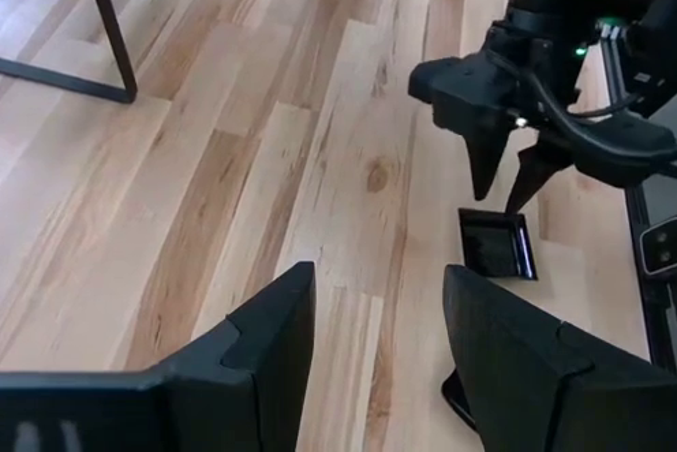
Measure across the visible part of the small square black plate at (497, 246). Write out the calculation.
True size ≈ 6.0 cm
Edge pixels: (463, 242), (530, 245)
Size in the image = √((530 - 463)² + (245 - 242)²) = 67 px
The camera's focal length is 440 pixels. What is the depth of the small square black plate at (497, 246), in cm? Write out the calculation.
Depth = focal length · true size / size in the image = 440 · 6.0 / 67 = 39.4 cm
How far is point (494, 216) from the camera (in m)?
0.395
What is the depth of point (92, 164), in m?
0.359
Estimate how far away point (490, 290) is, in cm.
9.0
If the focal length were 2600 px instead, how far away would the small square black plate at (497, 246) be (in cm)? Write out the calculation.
Depth = focal length · true size / size in the image = 2600 · 6.0 / 67 = 232.8 cm
